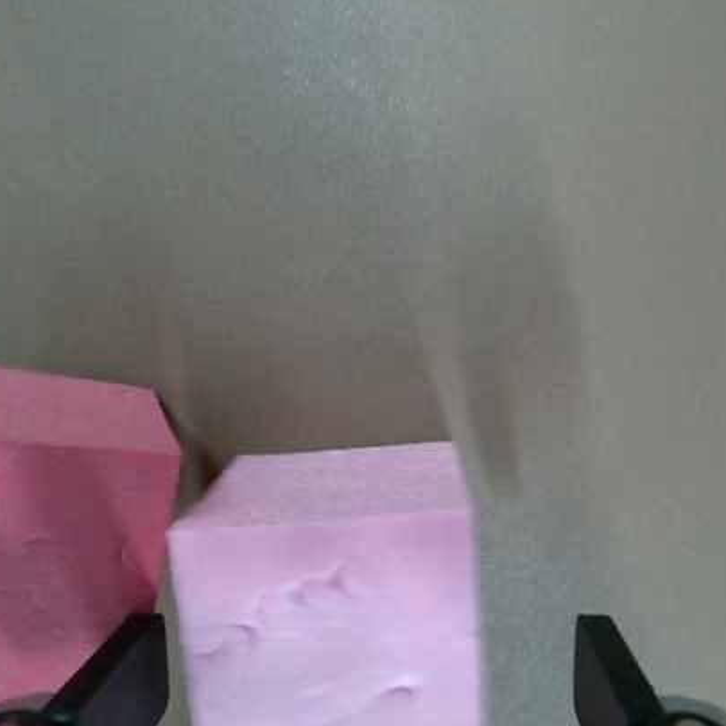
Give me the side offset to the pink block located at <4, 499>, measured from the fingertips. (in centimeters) About 6.9 centimeters left.
